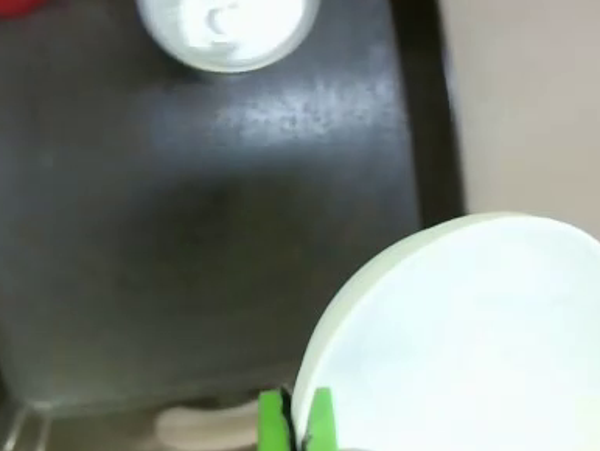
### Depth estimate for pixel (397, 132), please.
28.4 cm

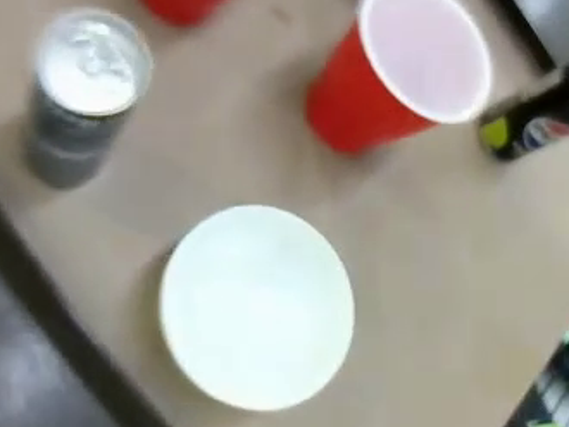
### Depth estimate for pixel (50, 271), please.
30.3 cm

